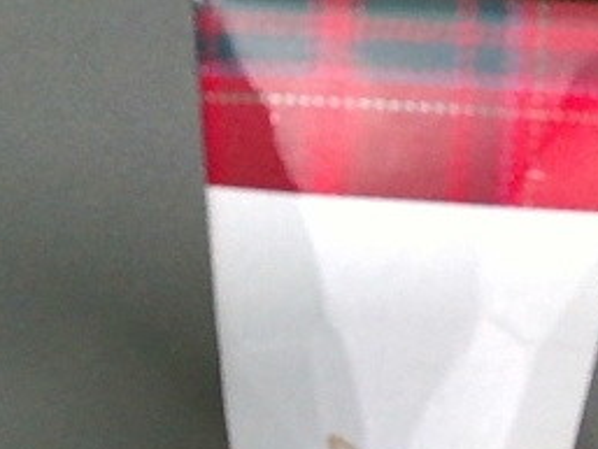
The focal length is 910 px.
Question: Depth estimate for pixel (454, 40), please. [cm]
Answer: About 8.0 cm.

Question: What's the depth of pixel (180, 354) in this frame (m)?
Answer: About 0.197 m.

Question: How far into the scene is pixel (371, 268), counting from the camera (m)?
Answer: About 0.083 m.

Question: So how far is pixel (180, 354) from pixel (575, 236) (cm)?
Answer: About 12.8 cm.

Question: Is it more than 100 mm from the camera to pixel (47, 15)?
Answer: Yes.

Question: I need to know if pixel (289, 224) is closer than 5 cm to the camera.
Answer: No.

